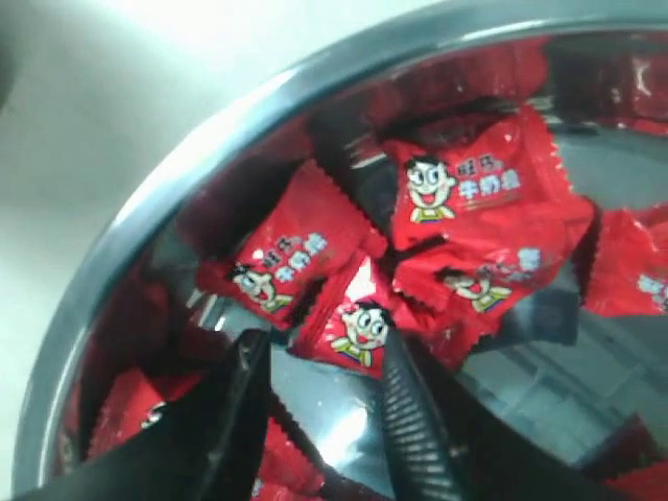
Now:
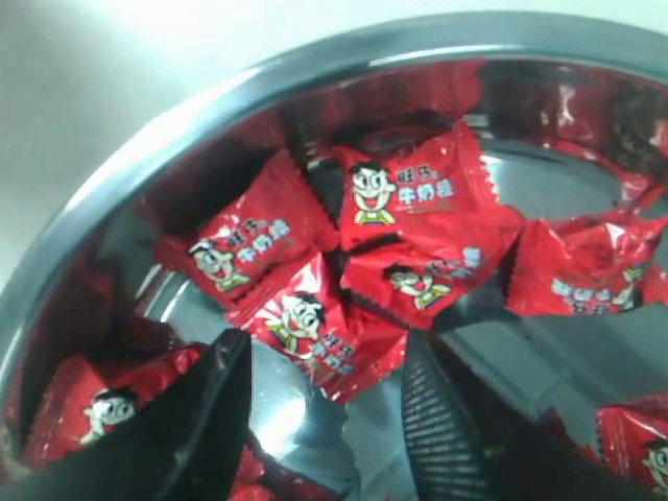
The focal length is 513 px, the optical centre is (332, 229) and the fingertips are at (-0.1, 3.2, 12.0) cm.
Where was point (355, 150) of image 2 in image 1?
[409, 144]
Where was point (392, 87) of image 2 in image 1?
[448, 73]
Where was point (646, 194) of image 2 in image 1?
out of view
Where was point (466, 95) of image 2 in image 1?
[530, 76]
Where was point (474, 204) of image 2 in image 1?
[544, 194]
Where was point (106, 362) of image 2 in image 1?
[163, 377]
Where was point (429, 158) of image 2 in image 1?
[492, 146]
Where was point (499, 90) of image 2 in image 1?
[564, 68]
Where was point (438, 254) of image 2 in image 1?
[490, 257]
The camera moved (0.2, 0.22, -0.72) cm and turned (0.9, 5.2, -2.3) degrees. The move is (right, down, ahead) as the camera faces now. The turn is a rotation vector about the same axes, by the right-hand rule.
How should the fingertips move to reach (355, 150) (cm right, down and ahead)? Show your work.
Match in image 1: (409, 144)
Lens distortion: small
Corrected for the turn = (409, 144) rotated by (-0.9, -5.2, 2.3) degrees = (365, 155)
Parallax in x = 365 - 355 = 10 px
Pixels from centre = 365 - 332 = 33 px
Depth = (focal length * move right - pixels from centre * move ahead) / parallax = (513 * 0.2 - 33 * (-0.72)) / 10 = (102.6 - (-23.76)) / 10 = 126.36 / 10 = 12.6 cm
Right of the camera = (x - centre x) * depth / focal length = (355 - 332) * 12.6 / 513 = 0.6 cm
Down from the camera = (y - centre y) * depth / focal length = (150 - 229) * 12.6 / 513 = -1.9 cm
Offset = (right, down, depth) - fingertips = (0.6, -1.9, 12.6) - (-0.1, 3.2, 12.0) = (0.7, -5.1, 0.6) cm
Is that point where the fingertips would close? no
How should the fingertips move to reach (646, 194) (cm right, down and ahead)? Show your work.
Match in image 1: out of view, so can't triangulate
Depth by eye ≈ 12.9 cm
Right of the camera = (x - centre x) * depth / focal length = (646 - 332) * 12.9 / 513 = 7.9 cm
Down from the camera = (y - centre y) * depth / focal length = (194 - 229) * 12.9 / 513 = -0.9 cm
Offset = (right, down, depth) - fingertips = (7.9, -0.9, 12.9) - (-0.1, 3.2, 12.0) = (8.0, -4.1, 0.9) cm
Is that point where the fingertips would close? no
